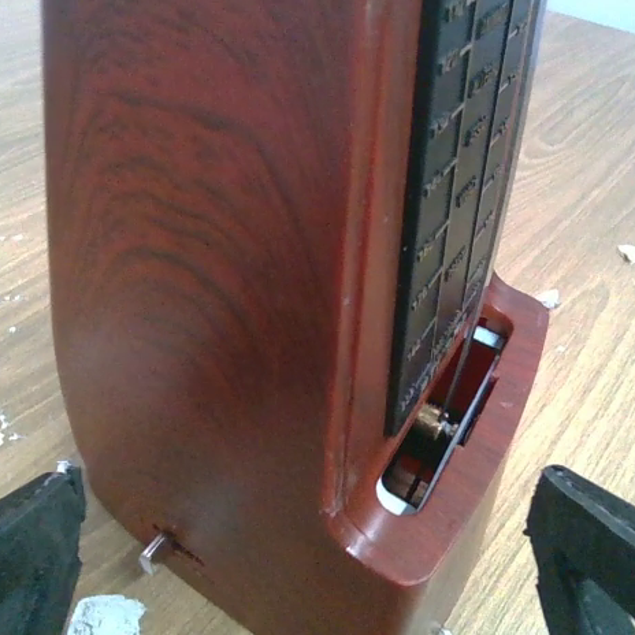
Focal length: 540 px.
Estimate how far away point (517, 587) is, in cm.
14.5
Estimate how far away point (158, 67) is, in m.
0.066
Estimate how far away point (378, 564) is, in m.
0.086
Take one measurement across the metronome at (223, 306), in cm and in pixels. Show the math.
Physical span ≈ 11.0 cm
Edges: (52, 306), (541, 306)
Span in pixels = 541 - 52 = 489 px
